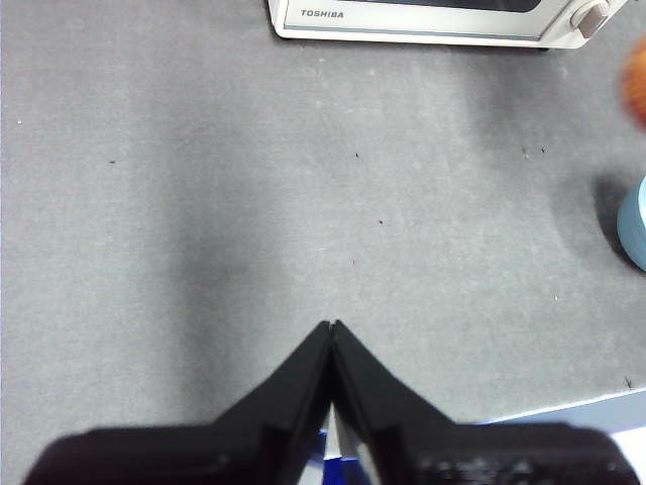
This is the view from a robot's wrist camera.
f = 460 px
How far does the blue bowl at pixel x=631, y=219 sit to either side of the jaws? Tell me briefly. Answer: It comes to 292 mm to the right.
Measured only along the gripper's pointing direction, how far away from the fingertips is the blue bowl? Tell me briefly. Answer: 323 mm along the approach axis.
